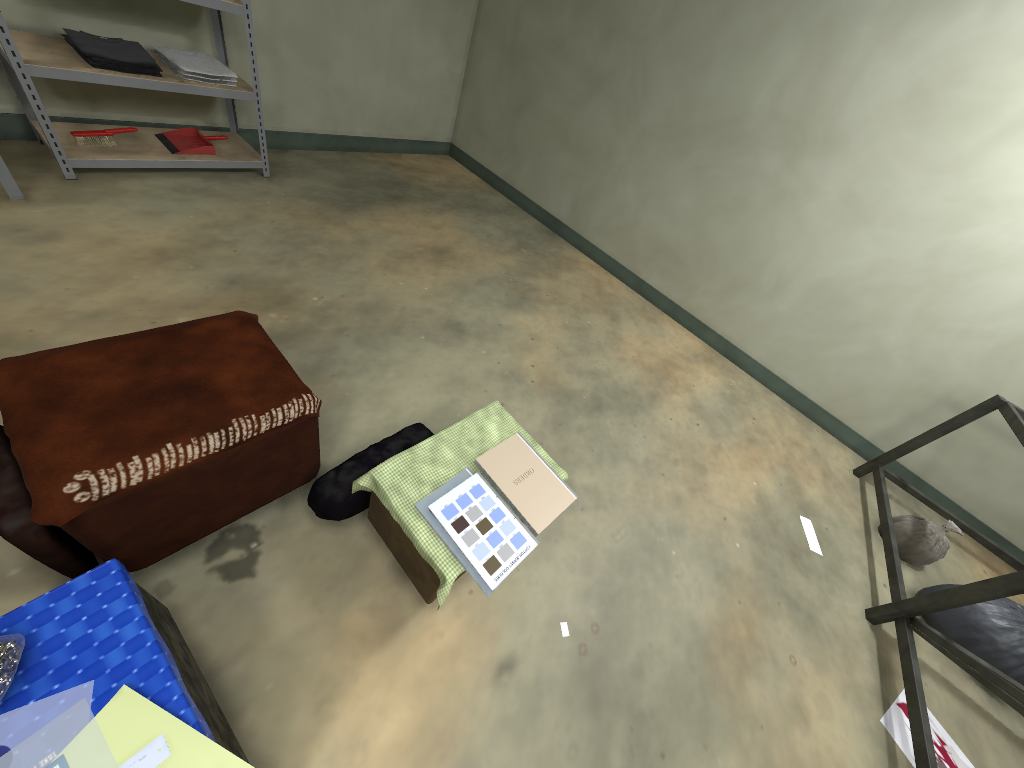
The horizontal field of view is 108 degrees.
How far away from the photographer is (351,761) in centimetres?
90.1

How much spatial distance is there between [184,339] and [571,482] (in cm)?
143.6

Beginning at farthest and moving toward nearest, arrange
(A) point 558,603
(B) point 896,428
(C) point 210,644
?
(B) point 896,428, (A) point 558,603, (C) point 210,644

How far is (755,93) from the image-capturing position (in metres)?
2.282

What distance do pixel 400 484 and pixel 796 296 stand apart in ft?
9.303

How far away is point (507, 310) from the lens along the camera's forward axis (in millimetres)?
2392

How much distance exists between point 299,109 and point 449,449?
303.1 cm

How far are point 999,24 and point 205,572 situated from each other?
3.800m

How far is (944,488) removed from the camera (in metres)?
2.435

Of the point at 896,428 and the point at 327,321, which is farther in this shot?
the point at 896,428

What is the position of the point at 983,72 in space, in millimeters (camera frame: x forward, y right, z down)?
(1762, 2225, -1470)

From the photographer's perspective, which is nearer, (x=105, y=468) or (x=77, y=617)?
(x=77, y=617)

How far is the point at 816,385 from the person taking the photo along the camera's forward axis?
8.736 feet

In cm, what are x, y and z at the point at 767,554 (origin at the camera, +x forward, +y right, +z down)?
(176.6, 120.9, 80.7)

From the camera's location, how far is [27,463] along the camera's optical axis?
729 mm

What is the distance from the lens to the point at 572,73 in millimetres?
2887

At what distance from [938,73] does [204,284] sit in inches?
144.88

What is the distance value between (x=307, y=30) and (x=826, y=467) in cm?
445.1

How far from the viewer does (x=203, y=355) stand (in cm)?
99.2

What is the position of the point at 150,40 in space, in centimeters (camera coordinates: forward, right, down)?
(203.6, -197.2, -187.4)

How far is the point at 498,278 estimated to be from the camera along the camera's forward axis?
2.617m

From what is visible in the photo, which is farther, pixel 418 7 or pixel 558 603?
pixel 418 7

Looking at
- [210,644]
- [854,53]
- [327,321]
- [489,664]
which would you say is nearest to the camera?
[210,644]
